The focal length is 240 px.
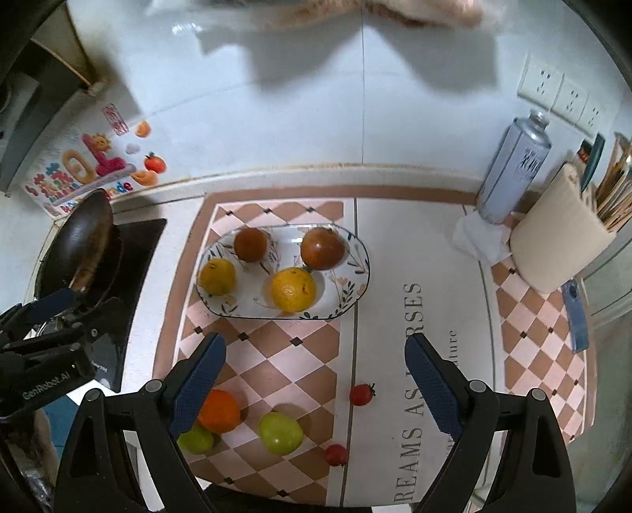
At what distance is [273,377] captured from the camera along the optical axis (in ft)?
1.065

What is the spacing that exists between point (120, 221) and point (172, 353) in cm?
46.4

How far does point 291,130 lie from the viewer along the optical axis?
37.7cm

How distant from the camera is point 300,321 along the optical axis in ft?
1.183

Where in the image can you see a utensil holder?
[561, 245]

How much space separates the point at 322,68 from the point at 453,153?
0.284 meters

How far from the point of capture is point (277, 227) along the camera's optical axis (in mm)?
409

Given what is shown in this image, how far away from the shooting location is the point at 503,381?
26.9 cm

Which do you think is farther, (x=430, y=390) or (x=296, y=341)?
(x=296, y=341)

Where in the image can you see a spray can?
(514, 170)

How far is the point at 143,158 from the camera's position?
41.4 cm

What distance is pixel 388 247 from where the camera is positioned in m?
0.400

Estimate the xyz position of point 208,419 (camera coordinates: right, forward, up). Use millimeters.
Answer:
(-140, 256, -201)

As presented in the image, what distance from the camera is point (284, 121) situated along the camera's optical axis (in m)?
0.361

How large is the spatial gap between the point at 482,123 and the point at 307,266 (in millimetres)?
407

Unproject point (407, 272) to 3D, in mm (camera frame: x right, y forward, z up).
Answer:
(150, 376, -7)

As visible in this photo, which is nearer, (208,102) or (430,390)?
(430,390)

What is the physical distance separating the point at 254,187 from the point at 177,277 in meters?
0.246

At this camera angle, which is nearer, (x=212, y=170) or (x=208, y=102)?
(x=208, y=102)
